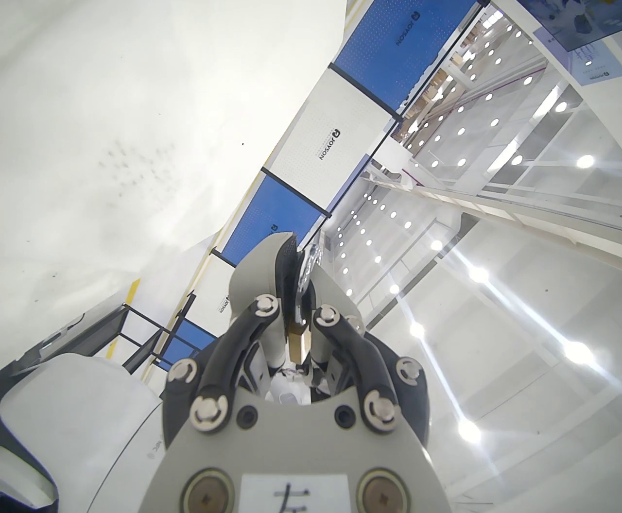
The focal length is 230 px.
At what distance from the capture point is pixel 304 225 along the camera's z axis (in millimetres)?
3399

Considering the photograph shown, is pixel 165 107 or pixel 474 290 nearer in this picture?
pixel 165 107

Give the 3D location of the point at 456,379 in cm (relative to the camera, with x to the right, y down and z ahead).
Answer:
(458.3, 364.3, 668.2)

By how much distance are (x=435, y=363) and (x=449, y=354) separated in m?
0.514

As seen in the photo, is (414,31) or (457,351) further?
(457,351)

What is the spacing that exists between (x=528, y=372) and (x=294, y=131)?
776.0 cm

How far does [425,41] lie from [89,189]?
11.315ft

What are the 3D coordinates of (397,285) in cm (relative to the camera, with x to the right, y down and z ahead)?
(366.7, 110.4, 896.5)

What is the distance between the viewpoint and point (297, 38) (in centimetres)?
33.1

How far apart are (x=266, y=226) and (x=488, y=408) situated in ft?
24.730

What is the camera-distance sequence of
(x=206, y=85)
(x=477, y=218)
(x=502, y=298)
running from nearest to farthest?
1. (x=206, y=85)
2. (x=502, y=298)
3. (x=477, y=218)

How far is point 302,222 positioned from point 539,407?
7.171 meters

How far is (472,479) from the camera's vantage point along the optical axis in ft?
17.760

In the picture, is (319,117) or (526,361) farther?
(526,361)

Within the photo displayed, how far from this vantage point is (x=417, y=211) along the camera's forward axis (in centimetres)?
949.7

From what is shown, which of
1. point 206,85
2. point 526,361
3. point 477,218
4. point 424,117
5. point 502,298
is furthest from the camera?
point 424,117

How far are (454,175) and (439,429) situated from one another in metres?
8.484

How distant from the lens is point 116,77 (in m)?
0.146

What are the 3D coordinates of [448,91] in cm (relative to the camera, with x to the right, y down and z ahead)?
(615.3, -698.1, 934.4)

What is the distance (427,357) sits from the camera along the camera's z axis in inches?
288.43

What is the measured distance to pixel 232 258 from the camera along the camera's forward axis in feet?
12.581

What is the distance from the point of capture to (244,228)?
11.717ft

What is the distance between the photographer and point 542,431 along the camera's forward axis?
4.758m
